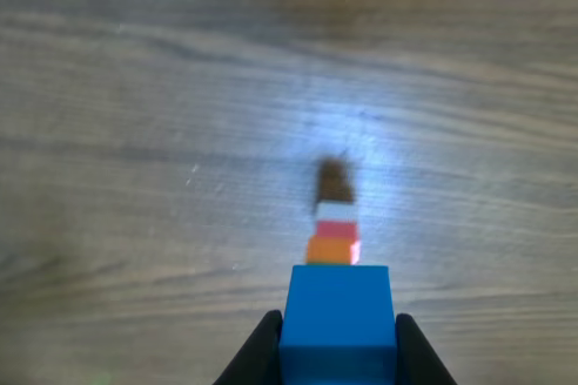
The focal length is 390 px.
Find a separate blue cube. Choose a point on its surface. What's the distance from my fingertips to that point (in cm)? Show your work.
Where the fingertips would meet: pixel (344, 333), depth ≈ 9.9 cm
Separate blue cube: pixel (338, 346), depth ≈ 7.8 cm
Forward = object depth − fingertip depth = 7.8 − 9.9 = -2.1 cm
Right of the fingertips ≈ -0.1 cm
Down from the fingertips ≈ -0.4 cm
Straight-line distance = √(forward² + right² + down²) = √((-2.1)² + (-0.1)² + (-0.4)²) = 2.1 cm
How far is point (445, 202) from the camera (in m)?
0.267
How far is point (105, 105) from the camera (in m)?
0.237
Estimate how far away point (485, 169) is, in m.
0.257
